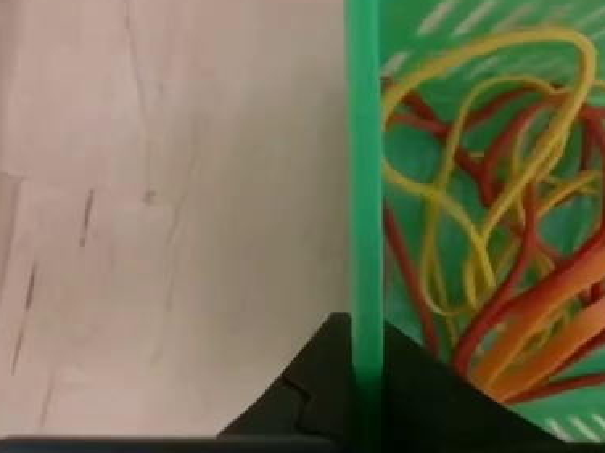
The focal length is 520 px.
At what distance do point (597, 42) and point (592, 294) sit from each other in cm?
6.4

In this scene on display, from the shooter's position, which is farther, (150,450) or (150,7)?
(150,7)

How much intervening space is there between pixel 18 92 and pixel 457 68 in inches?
3.93

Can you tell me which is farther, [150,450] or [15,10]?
[15,10]

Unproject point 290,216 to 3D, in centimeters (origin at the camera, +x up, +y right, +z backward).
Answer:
(0.2, -0.3, -13.0)

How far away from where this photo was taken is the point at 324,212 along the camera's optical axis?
131 millimetres

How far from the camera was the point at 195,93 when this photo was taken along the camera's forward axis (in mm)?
124

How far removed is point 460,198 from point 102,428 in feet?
0.351

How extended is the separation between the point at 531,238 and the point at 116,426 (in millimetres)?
113

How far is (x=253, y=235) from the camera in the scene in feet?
0.424

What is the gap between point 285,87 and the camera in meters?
0.126

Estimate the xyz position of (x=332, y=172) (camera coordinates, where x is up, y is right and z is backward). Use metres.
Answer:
(0.013, 0.007, -0.130)

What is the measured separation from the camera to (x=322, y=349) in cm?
8.5

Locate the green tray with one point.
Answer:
[364, 143]

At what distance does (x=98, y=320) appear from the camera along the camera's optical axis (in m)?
0.127

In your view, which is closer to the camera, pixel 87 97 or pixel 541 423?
pixel 87 97

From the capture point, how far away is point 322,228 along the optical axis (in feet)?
0.431

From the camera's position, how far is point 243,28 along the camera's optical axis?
123mm
